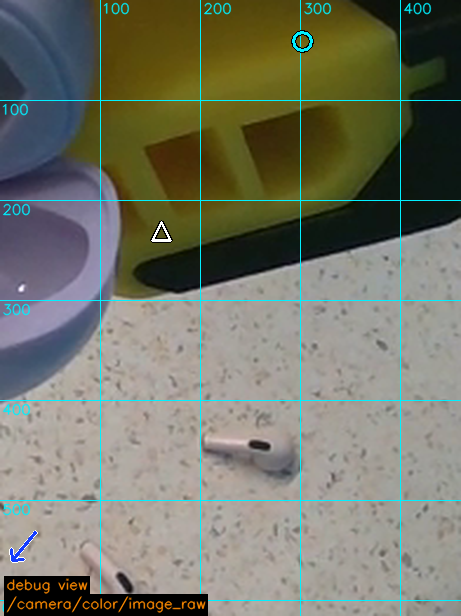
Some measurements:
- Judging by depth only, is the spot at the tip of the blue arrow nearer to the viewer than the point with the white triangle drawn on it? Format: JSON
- {"value": false}
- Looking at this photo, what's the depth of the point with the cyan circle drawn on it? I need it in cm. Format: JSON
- {"value_cm": 8.9}
